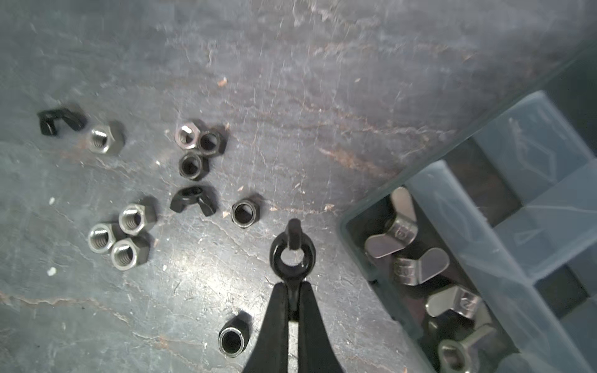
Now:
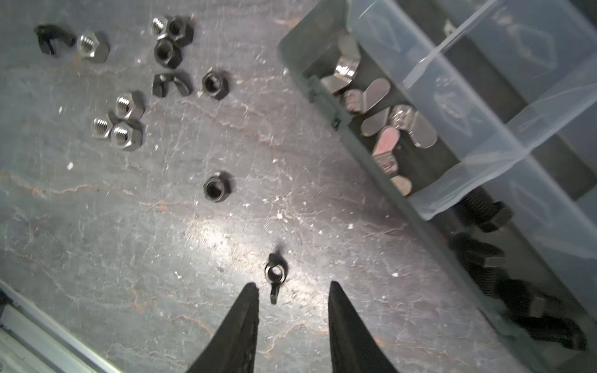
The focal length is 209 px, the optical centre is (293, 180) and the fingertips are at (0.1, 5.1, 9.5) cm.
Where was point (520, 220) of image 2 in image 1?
out of view
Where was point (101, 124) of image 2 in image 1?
[101, 234]
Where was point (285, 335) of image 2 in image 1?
out of view
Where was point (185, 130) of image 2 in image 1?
[203, 253]
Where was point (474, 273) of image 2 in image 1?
out of view
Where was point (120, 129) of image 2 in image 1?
[125, 245]
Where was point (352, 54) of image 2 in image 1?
[408, 213]
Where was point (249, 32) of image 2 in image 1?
[290, 157]
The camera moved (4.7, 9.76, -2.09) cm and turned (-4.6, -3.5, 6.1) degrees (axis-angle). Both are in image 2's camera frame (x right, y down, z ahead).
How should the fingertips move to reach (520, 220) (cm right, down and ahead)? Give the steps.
In image 1: out of view, so can't triangulate
Depth ≈ 15.5 cm
Right of the camera ≈ 16.9 cm
Down from the camera ≈ 2.8 cm
Offset = (right, down, depth) − fingertips = (16.9, 2.8, 15.5) − (0.1, 5.1, 9.5) = (16.8, -2.3, 6.0) cm
Would the fingertips close on that exact spot? no
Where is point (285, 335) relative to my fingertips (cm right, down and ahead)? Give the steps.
In image 1: out of view, so can't triangulate
Depth ≈ 19.3 cm
Right of the camera ≈ -0.7 cm
Down from the camera ≈ 13.3 cm
Offset = (right, down, depth) − fingertips = (-0.7, 13.3, 19.3) − (0.1, 5.1, 9.5) = (-0.8, 8.2, 9.8) cm
Would the fingertips close on that exact spot? no
